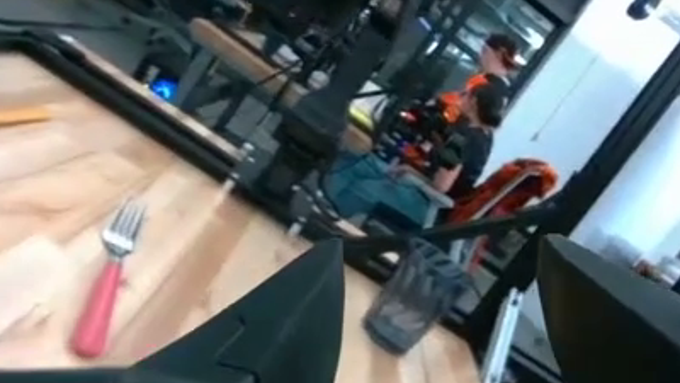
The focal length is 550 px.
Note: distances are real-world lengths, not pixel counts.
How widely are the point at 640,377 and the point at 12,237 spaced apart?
0.46 m

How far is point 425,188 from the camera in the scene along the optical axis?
8.315 feet

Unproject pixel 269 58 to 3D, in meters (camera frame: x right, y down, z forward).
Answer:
(-0.269, -0.518, 2.155)

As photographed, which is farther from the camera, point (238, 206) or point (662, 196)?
point (662, 196)

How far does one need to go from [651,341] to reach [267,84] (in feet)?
6.80

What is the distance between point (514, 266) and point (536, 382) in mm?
195

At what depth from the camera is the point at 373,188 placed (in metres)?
2.64

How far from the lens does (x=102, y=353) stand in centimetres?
38.8

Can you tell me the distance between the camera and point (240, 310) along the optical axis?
76 mm

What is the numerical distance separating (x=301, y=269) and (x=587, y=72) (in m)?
4.93

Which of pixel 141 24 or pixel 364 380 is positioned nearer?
pixel 364 380

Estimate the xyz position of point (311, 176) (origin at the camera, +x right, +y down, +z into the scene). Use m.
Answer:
(-0.040, -0.024, 0.836)

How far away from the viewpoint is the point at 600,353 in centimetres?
7.8

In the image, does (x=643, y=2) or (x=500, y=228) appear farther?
(x=643, y=2)

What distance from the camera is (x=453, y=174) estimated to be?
245.7 cm

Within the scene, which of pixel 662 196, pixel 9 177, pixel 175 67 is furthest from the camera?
pixel 662 196

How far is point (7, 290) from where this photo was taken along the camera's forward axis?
38.5cm

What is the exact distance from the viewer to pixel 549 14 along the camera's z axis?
455.9 centimetres

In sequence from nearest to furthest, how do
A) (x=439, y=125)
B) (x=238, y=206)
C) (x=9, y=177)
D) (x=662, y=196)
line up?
(x=9, y=177) → (x=238, y=206) → (x=439, y=125) → (x=662, y=196)

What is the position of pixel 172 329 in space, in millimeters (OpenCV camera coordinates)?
(-130, 107, 450)

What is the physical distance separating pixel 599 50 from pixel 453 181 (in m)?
2.81

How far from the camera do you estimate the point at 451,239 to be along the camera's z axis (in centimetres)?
80.1

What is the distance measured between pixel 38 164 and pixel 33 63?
260 mm
